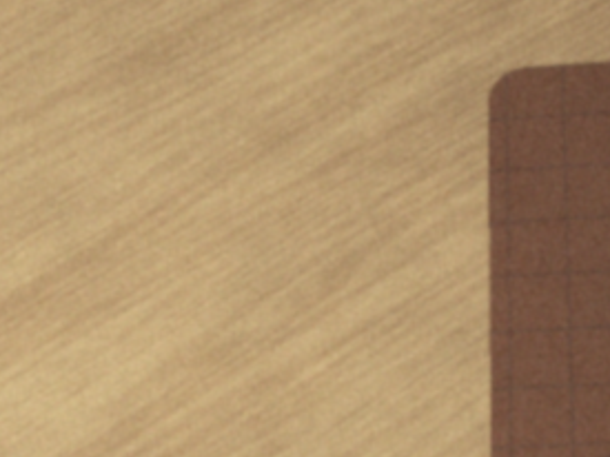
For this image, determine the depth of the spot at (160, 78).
53.8 cm
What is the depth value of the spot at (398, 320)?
47.9 cm
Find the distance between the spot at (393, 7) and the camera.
52.9 cm
